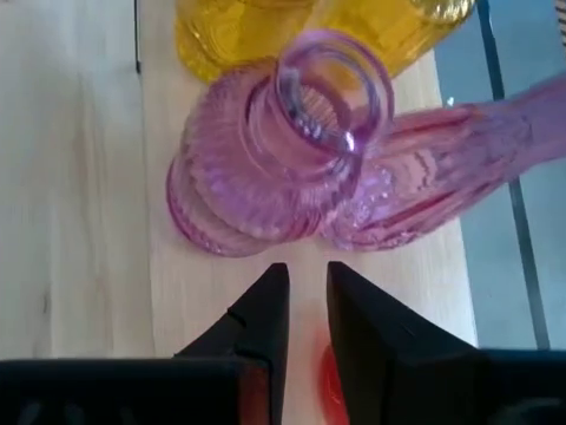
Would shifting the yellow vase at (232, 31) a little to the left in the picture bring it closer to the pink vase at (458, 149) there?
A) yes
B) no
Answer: B
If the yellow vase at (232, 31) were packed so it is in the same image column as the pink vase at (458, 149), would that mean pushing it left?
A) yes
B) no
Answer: B
